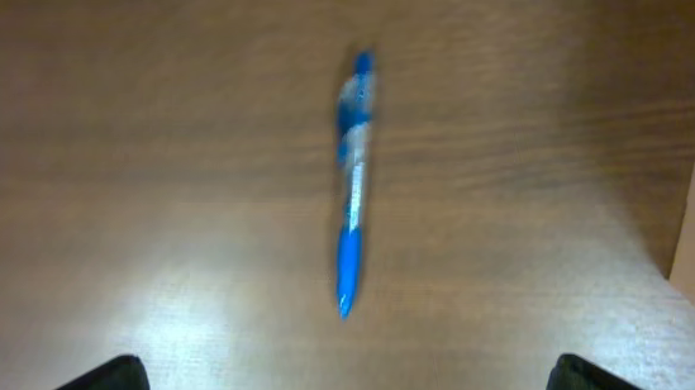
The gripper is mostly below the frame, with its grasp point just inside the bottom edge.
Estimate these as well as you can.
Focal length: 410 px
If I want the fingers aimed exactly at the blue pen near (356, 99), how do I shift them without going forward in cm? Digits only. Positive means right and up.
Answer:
+0.2, +4.1
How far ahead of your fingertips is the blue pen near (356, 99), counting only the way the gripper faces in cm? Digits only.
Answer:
13.7
